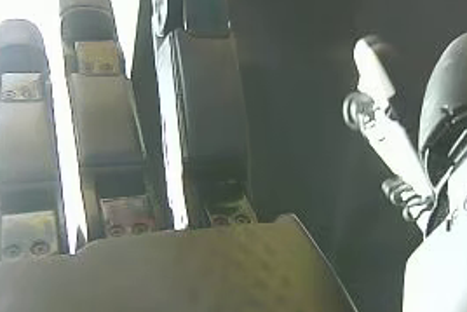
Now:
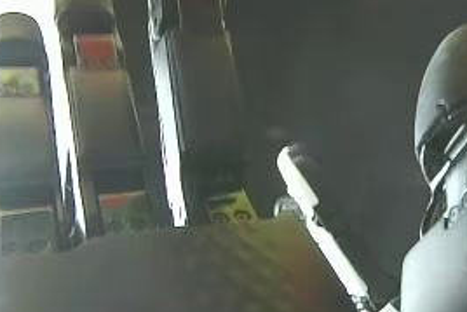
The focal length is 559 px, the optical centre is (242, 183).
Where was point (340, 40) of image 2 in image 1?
out of view
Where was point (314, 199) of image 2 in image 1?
[390, 90]
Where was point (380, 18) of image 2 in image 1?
out of view
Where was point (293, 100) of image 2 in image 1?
[367, 1]
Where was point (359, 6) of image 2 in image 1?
out of view
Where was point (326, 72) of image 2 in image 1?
out of view
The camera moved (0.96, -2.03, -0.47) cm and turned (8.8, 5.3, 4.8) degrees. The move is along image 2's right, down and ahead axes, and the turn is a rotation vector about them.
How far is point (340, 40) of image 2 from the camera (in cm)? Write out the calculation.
Same point in image 1: out of view, so can't triangulate
Estimated depth ≈ 85.2 cm
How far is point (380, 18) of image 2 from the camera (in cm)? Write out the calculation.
Same point in image 1: out of view, so can't triangulate
Estimated depth ≈ 84.2 cm
